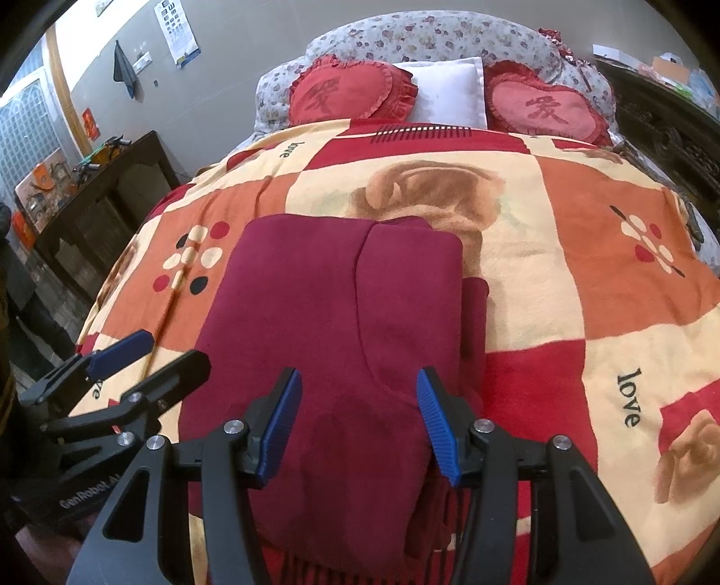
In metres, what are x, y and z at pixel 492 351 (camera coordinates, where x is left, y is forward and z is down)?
(-0.101, 0.193, 0.038)

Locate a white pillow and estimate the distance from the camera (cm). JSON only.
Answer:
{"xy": [446, 90], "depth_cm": 57.4}

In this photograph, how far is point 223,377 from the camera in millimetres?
156

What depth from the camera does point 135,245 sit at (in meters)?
0.435

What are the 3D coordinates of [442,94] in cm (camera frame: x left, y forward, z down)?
(-22.2, 57.7, -56.6)

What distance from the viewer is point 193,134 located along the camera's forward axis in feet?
3.929

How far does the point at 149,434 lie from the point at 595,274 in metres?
0.349

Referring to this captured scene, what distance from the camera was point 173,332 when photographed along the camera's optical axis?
10.93 inches

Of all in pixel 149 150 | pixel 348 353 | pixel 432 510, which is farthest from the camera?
pixel 149 150

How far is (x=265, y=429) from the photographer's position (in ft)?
0.250

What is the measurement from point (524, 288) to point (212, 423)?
0.839ft

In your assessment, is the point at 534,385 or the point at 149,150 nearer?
the point at 534,385

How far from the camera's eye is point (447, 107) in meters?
0.586

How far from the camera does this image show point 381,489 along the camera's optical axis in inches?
4.14

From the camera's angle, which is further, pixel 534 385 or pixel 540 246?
pixel 540 246

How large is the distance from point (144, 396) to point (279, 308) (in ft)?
0.359

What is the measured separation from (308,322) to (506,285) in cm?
16.4

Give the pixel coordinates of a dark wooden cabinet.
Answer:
(104, 189)

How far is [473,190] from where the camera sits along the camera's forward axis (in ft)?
0.810
